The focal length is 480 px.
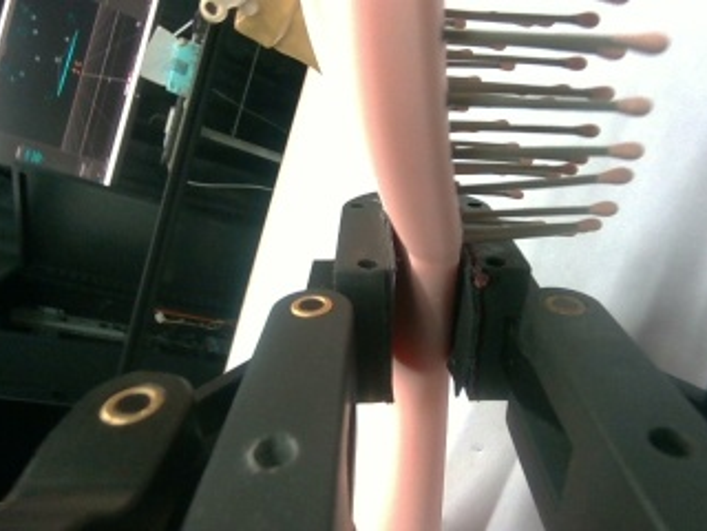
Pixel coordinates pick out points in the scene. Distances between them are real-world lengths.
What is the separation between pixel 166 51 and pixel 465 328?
4.753 feet

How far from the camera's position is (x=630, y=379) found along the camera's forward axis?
2.31 inches

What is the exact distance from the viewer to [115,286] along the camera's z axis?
1.72 meters

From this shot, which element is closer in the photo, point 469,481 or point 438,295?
point 438,295

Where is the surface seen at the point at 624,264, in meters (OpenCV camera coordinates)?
(0.062, 0.000, 0.106)

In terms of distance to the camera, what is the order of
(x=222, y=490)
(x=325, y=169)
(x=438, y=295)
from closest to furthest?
1. (x=222, y=490)
2. (x=438, y=295)
3. (x=325, y=169)

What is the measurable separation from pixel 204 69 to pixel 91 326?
43.76 inches

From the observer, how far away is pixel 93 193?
58.87 inches

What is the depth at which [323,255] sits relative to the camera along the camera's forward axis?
283mm

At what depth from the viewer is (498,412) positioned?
0.430 feet

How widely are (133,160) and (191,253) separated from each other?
1.118 ft

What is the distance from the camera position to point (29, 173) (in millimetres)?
1448

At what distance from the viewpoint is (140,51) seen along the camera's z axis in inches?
60.93

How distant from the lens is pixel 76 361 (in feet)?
5.11

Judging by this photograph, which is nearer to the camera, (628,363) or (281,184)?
(628,363)

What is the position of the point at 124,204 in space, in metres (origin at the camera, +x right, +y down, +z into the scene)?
(-0.701, -0.188, 1.526)

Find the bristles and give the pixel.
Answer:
[540, 129]

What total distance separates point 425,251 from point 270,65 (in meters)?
1.74
